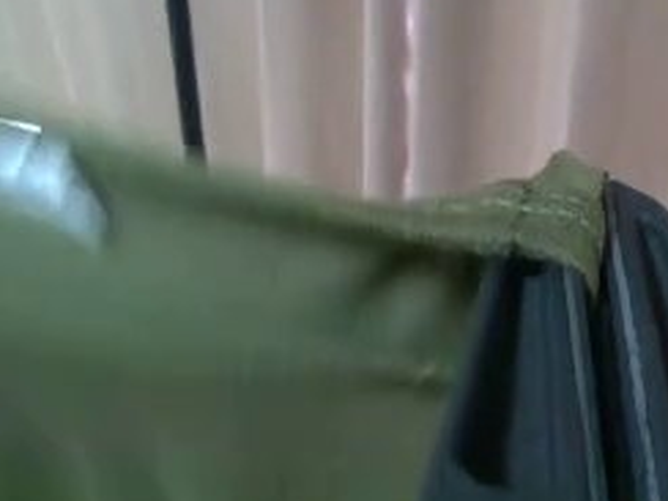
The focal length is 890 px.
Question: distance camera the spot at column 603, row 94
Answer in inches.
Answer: Close to 29.7 inches.

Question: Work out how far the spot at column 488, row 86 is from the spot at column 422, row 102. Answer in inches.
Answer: About 4.2 inches.

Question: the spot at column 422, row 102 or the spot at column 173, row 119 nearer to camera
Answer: Closer: the spot at column 422, row 102

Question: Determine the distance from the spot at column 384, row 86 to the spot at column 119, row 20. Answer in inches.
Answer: About 17.0 inches apart.

